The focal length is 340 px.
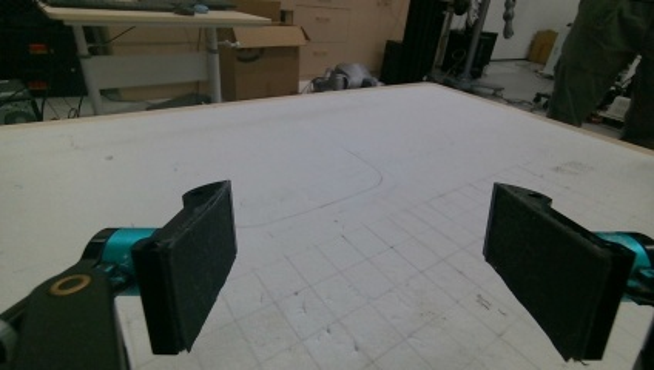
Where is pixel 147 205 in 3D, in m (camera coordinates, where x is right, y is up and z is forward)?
(-0.118, -0.014, 0.218)

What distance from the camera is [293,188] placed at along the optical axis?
25.1cm

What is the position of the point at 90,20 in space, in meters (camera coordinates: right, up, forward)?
(-0.786, 0.545, 1.100)

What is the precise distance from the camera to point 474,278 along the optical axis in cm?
18.7

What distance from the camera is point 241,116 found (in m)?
0.38

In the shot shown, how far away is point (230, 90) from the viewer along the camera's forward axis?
2.35m

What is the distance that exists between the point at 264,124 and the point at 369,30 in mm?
3106

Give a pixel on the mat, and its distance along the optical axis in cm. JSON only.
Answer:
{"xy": [324, 171], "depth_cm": 28.0}

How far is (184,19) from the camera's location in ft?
4.16

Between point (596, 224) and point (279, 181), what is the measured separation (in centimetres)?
23.9

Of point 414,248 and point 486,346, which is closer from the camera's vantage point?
point 486,346

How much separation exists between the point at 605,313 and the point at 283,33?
97.54 inches

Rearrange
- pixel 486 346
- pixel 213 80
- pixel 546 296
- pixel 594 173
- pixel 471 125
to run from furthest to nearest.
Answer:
pixel 213 80 → pixel 471 125 → pixel 594 173 → pixel 486 346 → pixel 546 296

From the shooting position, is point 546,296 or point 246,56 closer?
point 546,296

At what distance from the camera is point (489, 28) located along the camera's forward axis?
386.4cm

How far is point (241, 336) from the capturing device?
14.4cm

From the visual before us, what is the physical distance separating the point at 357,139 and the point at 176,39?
203.9 centimetres

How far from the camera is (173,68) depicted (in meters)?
1.74
